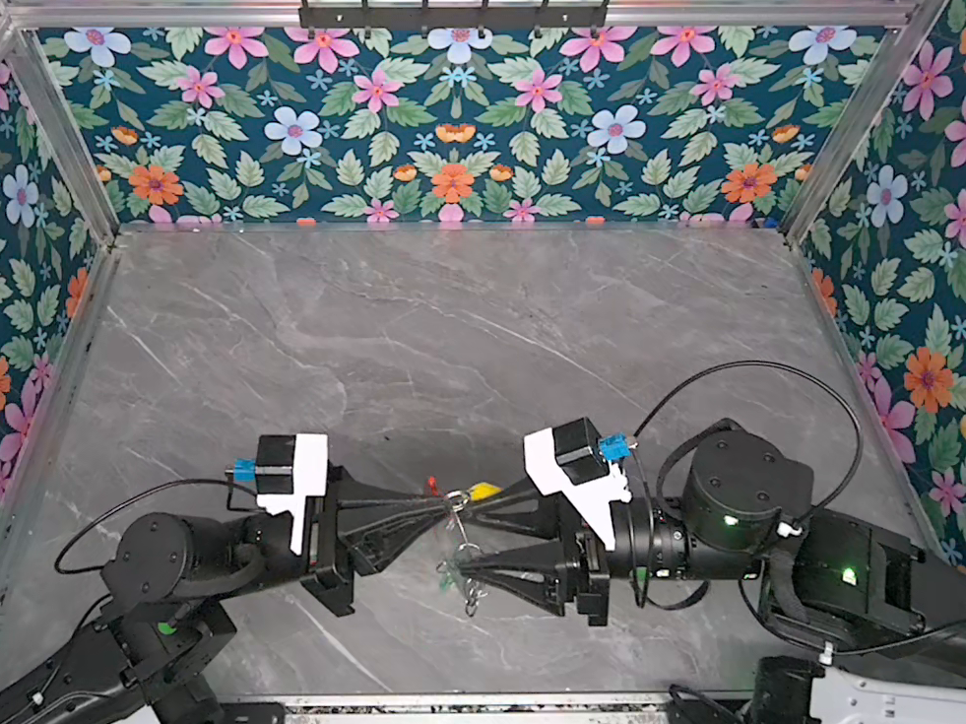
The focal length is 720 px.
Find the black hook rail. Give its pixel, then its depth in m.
(427, 16), 0.945 m
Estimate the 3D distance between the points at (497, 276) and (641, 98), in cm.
34.7
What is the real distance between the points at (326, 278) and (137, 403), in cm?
33.9
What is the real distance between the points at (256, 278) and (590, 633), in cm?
70.3
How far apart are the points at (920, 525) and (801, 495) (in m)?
0.71
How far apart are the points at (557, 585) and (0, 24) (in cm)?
94.3
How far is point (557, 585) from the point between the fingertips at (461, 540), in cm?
7.5
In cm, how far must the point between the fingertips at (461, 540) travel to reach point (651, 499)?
14.0
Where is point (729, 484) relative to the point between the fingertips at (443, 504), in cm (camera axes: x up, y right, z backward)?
3.8, 16.9, 8.9
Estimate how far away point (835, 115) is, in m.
1.10
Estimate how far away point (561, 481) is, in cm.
46.4
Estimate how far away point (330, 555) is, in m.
0.50
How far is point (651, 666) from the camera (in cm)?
80.6
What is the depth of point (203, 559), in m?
0.49
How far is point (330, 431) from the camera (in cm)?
99.4
